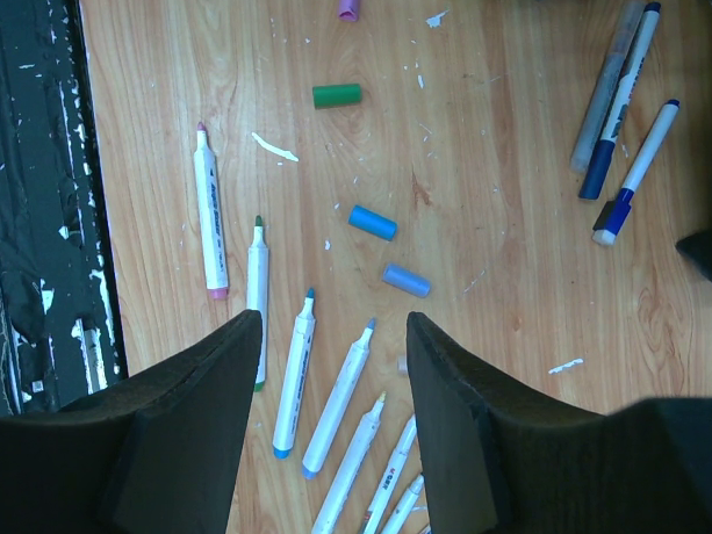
I want to know how far the surface at (139, 327) is from the camera.
11.4 inches.
Judging from the image, how far is the surface at (330, 528) from the surface at (223, 439)?
9.1 inches.
How far apart, point to point, are the surface at (400, 431) and the surface at (583, 392)?
5.3 inches.
